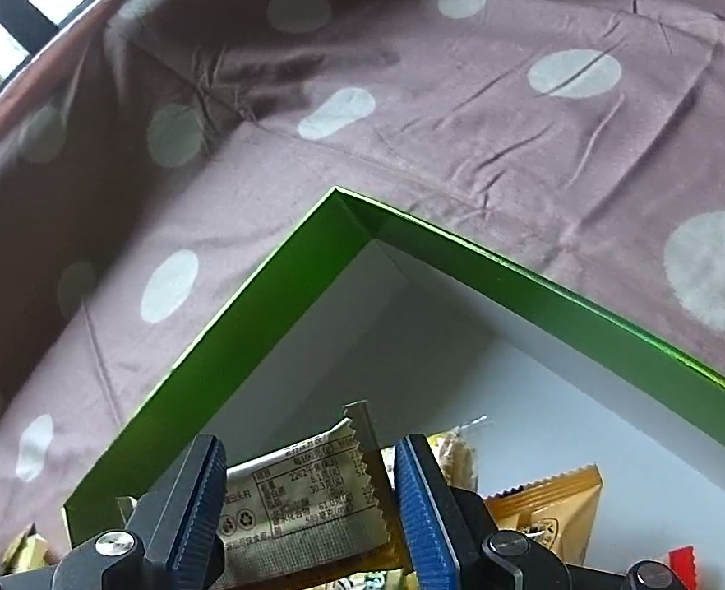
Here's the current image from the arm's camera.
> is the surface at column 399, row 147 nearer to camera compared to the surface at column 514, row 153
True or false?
False.
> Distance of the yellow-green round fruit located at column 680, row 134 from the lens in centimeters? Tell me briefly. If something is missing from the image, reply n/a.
n/a
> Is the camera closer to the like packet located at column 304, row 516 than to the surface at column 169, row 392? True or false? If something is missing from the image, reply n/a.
True.
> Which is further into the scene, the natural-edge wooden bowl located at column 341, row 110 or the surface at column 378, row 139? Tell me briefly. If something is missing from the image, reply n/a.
n/a
